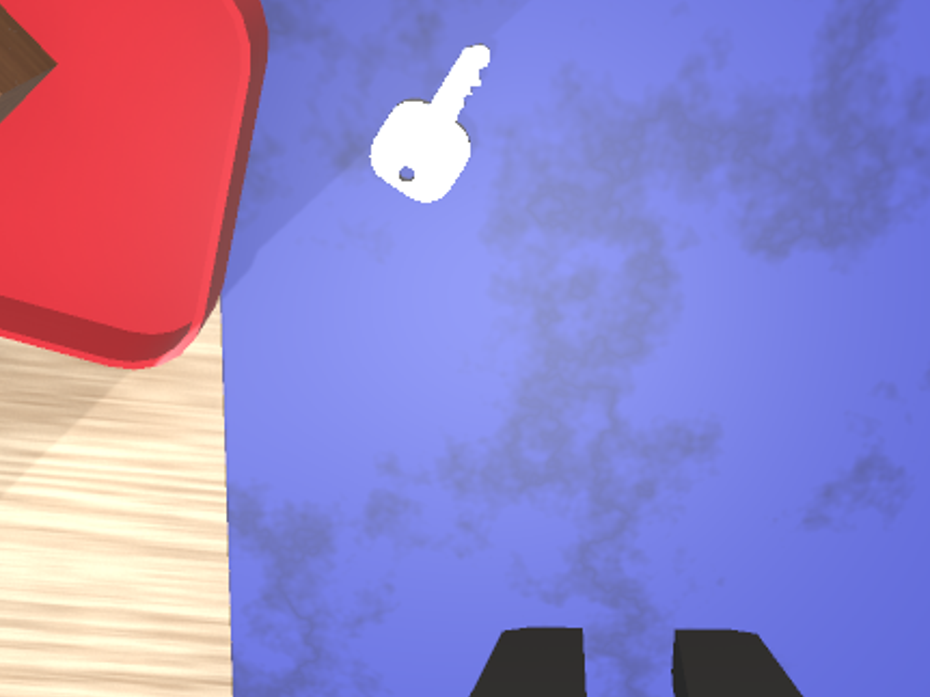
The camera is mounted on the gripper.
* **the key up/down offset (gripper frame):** 1.7 cm up
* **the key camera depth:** 28.1 cm
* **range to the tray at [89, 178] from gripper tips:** 22.0 cm
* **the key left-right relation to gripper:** Left
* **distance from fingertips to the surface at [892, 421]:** 22.2 cm
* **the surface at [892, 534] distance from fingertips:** 23.8 cm
